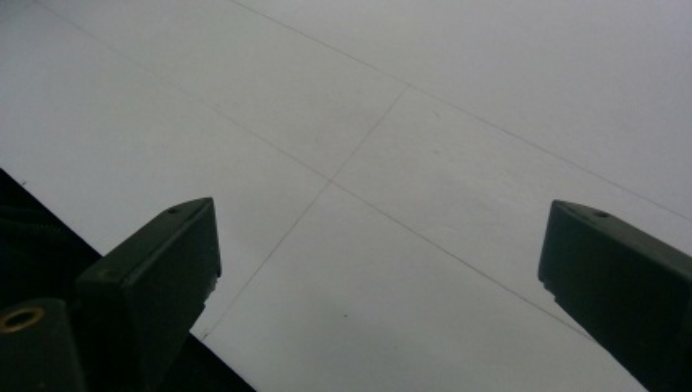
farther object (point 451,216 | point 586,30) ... Point 586,30.
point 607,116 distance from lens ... 23 cm.
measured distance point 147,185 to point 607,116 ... 30 cm.
